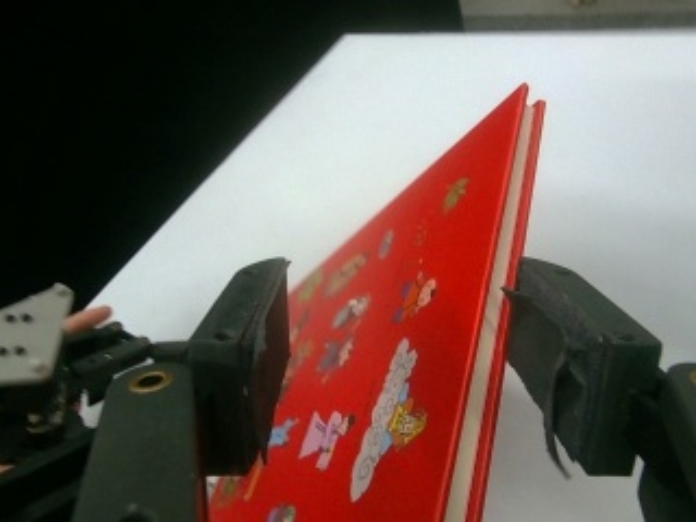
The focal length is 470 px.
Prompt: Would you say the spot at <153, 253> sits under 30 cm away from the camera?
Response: No.

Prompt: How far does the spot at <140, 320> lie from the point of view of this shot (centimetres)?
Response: Approximately 42.6 cm.

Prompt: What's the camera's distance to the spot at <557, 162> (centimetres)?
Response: Approximately 32.6 cm.

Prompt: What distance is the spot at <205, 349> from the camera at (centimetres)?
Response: About 7.0 cm from the camera.

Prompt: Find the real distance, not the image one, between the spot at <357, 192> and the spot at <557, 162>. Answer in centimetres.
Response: Looks like 15.5 cm.

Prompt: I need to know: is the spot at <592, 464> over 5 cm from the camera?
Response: Yes.

